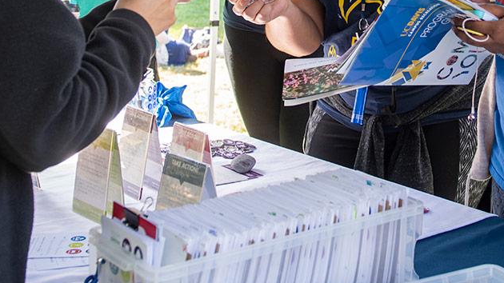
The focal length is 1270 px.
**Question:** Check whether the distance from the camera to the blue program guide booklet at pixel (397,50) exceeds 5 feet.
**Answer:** yes

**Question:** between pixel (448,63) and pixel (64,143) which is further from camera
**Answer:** pixel (448,63)

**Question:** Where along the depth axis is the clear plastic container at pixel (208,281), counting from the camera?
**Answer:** about 5.3 feet

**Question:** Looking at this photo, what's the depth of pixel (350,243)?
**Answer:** about 5.6 feet

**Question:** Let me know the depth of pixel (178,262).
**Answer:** about 5.2 feet

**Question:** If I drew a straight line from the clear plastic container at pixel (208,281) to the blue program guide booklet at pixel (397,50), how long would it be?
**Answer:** about 1.8 feet

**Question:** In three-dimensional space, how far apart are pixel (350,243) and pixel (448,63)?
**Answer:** about 1.7 feet

